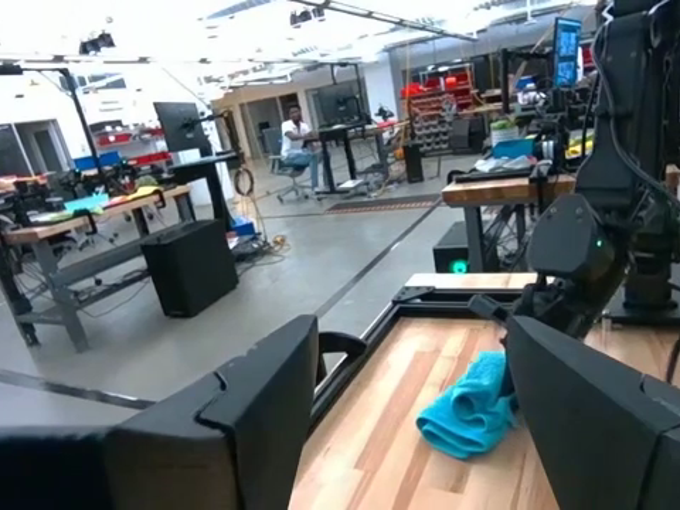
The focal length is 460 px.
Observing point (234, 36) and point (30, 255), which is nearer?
point (30, 255)

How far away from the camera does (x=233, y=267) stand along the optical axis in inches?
142.08

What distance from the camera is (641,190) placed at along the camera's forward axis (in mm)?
396

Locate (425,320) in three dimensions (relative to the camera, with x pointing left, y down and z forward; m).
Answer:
(-0.138, 0.106, 0.727)

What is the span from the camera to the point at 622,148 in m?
0.405

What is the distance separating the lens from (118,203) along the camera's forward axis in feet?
10.771

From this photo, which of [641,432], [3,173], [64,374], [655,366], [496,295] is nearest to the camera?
[641,432]

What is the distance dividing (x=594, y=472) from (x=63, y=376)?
324.4cm

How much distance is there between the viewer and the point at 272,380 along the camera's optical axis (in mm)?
72

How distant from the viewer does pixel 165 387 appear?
2.427m

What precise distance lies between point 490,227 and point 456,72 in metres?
3.805

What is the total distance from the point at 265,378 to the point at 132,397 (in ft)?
8.672

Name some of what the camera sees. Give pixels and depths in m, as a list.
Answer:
- teal towel (469, 405): 0.459 m

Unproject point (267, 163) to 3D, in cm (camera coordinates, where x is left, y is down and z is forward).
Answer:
(89.4, -113.9, 583.3)

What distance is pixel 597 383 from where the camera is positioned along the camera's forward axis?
0.069m

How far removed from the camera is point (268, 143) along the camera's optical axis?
5.610 meters

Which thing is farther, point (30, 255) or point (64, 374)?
point (30, 255)

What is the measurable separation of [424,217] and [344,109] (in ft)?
6.114
